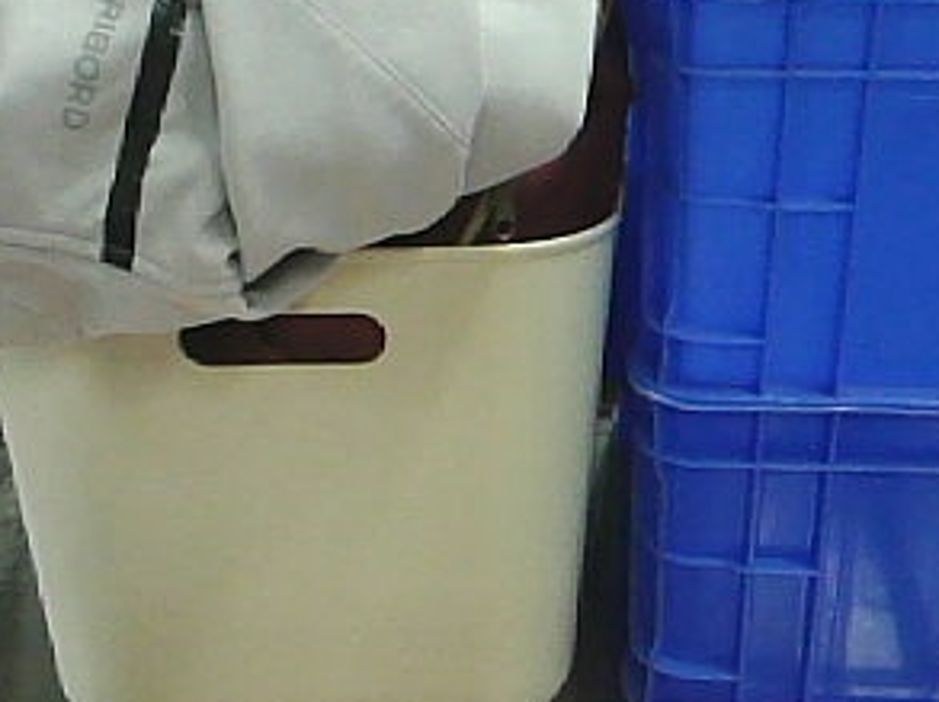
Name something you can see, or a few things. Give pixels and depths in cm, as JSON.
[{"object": "cream plastic basket", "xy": [360, 498], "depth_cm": 62.6}]
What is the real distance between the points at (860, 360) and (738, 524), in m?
0.086
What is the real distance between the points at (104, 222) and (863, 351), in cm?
29.1
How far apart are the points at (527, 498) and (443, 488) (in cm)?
3.4
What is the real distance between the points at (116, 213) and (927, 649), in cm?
38.7
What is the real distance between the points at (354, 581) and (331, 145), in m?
0.222
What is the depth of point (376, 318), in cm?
59.1
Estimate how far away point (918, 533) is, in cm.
64.5
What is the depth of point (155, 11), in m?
0.460
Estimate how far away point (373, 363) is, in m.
0.601
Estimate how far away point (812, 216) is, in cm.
58.4
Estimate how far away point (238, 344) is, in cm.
60.6
